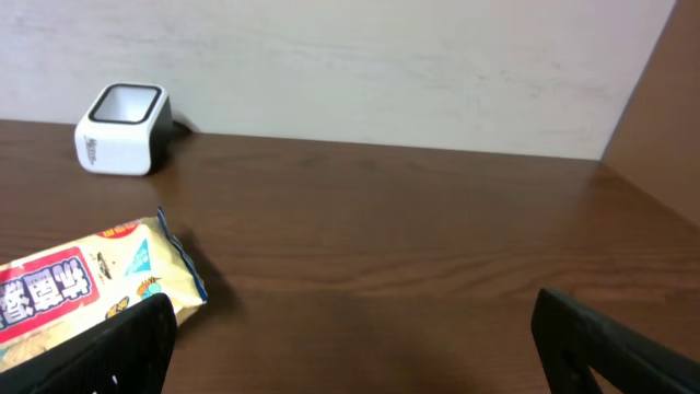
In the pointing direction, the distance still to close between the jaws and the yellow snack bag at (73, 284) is 0.112 m.
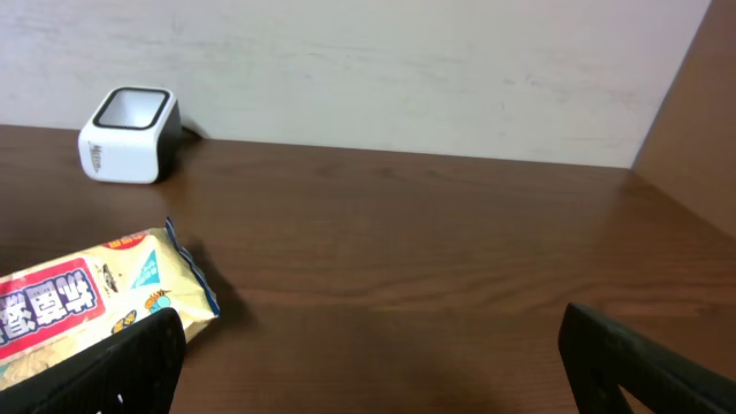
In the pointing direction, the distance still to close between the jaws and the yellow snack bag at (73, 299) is 0.110 m.
